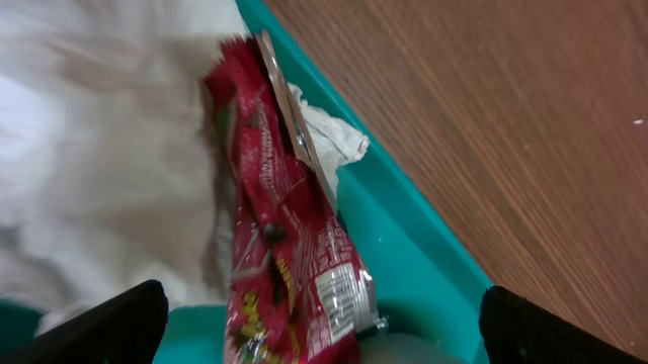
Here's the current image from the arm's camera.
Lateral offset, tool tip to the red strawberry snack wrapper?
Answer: 0.3 in left
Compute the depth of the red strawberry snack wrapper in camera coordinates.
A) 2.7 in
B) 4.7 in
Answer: B) 4.7 in
